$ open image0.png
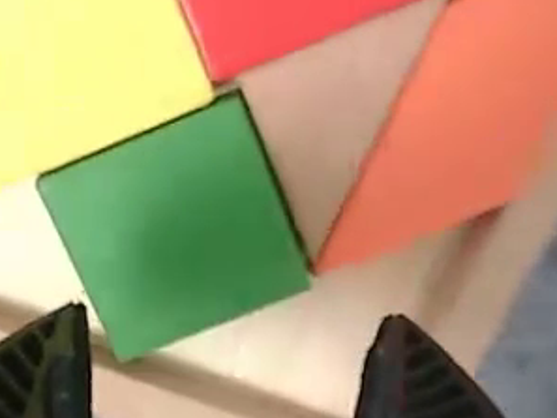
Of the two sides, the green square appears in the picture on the left.
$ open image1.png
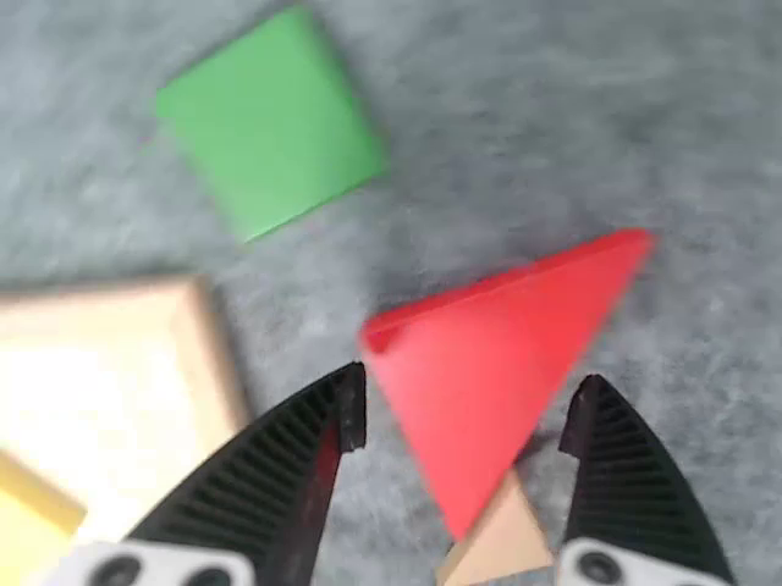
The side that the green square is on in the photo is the left.
